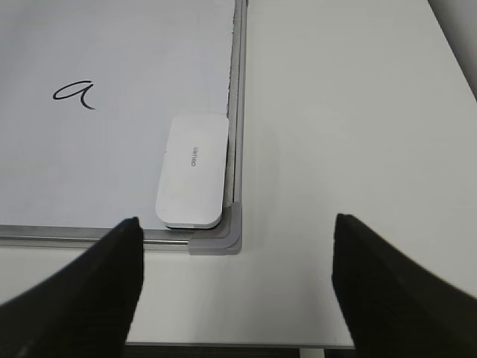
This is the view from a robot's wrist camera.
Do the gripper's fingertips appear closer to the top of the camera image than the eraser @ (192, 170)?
No.
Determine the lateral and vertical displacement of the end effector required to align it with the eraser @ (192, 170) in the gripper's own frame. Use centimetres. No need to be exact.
Go 4 centimetres left and 8 centimetres down.
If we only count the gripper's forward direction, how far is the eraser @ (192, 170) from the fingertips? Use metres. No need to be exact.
Close to 0.23 metres.
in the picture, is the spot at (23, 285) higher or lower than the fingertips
The spot at (23, 285) is lower in the picture.
